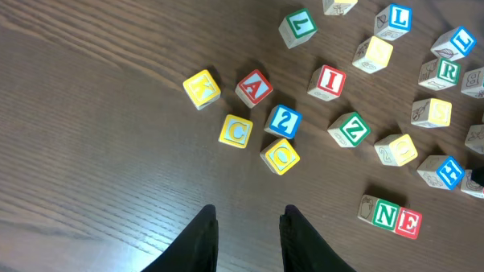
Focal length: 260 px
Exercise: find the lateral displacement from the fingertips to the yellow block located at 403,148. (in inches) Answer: 7.2 inches right
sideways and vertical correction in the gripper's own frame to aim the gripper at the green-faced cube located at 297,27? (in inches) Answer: 2.3 inches right, 1.7 inches up
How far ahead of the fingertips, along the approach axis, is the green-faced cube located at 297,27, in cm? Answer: around 24.6 centimeters
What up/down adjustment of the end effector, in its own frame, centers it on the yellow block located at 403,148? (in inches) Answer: 3.3 inches down
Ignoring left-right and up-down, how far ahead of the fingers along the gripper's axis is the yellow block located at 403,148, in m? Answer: around 0.193 meters
